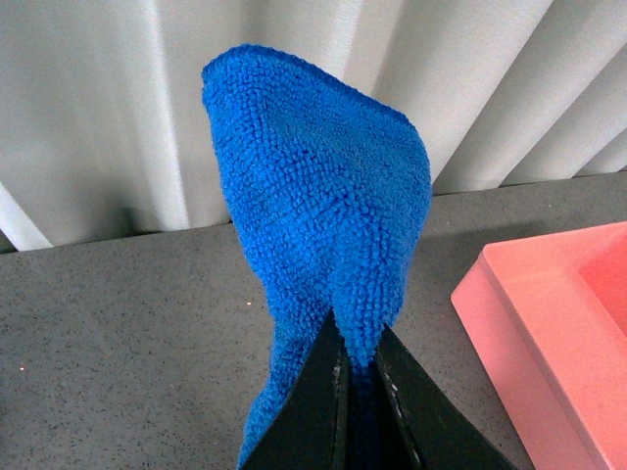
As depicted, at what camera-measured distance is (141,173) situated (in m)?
0.444

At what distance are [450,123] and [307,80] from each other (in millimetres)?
398

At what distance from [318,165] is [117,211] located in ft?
1.465

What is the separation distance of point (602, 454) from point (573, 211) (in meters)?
0.471

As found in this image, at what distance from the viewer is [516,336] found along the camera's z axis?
0.390 m

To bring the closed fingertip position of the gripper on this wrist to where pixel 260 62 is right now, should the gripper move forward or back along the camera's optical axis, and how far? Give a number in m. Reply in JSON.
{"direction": "forward", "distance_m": 0.023}

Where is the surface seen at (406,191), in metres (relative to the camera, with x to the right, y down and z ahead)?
(0.029, -0.016, 0.125)

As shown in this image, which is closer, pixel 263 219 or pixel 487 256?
pixel 263 219

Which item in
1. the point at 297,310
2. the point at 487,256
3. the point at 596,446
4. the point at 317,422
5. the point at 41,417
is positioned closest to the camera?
the point at 317,422

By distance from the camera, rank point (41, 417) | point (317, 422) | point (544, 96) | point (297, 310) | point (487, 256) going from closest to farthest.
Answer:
1. point (317, 422)
2. point (297, 310)
3. point (41, 417)
4. point (487, 256)
5. point (544, 96)

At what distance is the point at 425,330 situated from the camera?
0.475 metres

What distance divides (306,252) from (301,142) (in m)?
0.034

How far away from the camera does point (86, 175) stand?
1.362 ft

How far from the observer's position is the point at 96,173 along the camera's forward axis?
1.384ft

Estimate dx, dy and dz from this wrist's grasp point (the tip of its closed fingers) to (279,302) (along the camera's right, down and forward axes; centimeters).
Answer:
(-1.8, -0.5, 0.4)

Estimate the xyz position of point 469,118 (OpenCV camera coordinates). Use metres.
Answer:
(0.191, -0.149, 0.477)

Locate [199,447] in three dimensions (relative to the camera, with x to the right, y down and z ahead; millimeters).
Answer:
(-105, 191, 358)

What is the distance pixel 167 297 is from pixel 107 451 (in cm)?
15.8

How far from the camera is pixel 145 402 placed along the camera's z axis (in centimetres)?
37.2

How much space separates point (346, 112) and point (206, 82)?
48 millimetres

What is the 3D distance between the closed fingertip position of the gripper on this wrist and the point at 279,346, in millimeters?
19

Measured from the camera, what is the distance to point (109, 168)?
1.408 ft

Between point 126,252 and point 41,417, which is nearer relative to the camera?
point 41,417

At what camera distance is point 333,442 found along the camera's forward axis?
0.194 feet

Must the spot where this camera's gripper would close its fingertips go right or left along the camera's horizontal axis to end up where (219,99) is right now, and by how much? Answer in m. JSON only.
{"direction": "left", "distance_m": 0.038}

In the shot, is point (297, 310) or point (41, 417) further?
point (41, 417)

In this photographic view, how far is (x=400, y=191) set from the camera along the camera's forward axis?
12.0 cm
